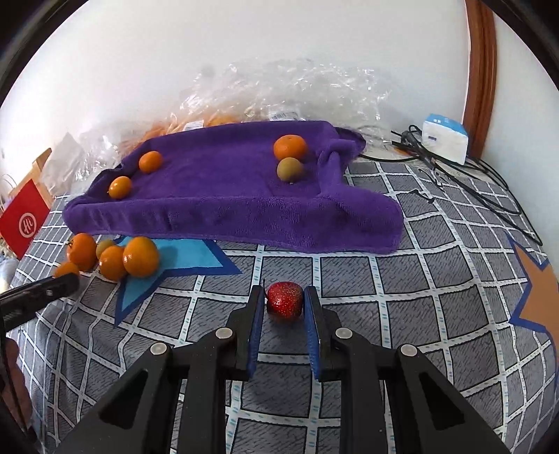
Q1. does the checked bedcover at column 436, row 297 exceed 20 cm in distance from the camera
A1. No

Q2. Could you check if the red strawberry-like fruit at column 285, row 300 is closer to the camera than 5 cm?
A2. No

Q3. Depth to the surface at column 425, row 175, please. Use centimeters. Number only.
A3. 23.1

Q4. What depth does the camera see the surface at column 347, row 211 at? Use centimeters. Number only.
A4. 14.5

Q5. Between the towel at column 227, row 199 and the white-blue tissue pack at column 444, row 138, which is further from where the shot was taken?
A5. white-blue tissue pack

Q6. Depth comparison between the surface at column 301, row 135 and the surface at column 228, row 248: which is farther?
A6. surface at column 301, row 135

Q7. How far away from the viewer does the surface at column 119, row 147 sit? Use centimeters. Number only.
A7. 31.2

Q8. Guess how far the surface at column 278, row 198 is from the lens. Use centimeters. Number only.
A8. 15.0

